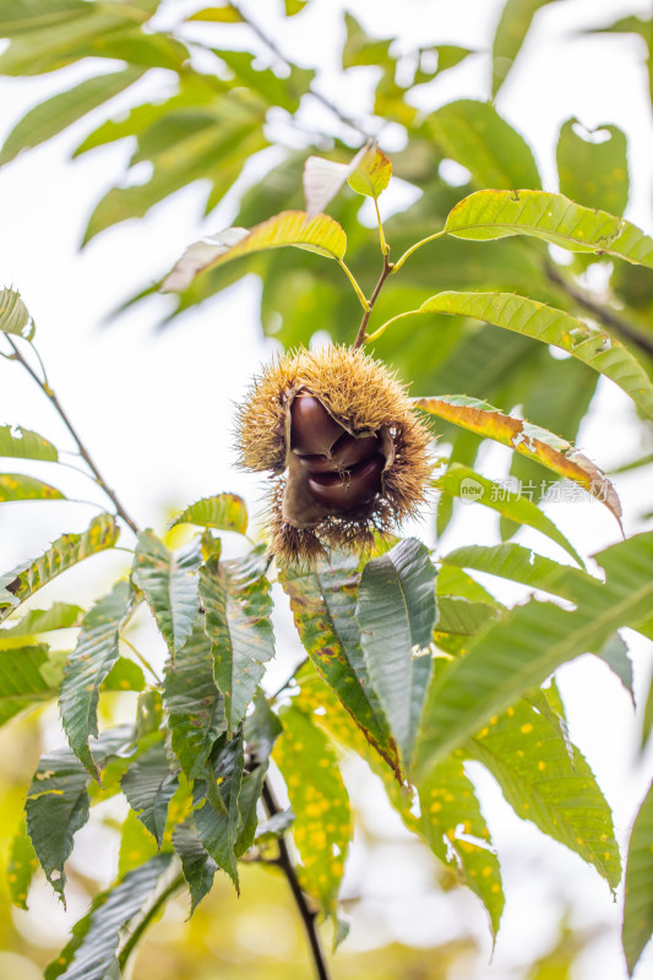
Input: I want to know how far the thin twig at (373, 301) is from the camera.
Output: 366 mm.
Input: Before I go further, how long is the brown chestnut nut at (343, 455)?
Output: 29 mm.
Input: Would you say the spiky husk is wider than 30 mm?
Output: Yes.
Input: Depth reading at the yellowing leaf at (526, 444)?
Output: 357 mm.
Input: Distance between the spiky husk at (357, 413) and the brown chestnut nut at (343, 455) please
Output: 17 mm.
